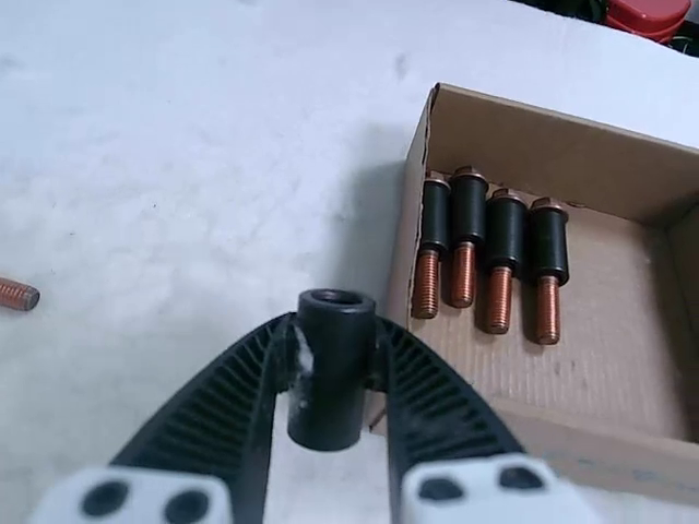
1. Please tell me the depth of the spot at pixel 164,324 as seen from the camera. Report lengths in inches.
7.8 inches.
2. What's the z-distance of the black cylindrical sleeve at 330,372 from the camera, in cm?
12.4 centimeters.
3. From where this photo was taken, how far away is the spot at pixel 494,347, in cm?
21.5 centimeters.
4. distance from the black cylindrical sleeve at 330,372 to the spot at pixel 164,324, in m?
0.103 meters.
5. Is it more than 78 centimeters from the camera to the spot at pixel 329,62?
Nope.
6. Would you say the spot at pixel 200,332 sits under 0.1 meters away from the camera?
Nope.
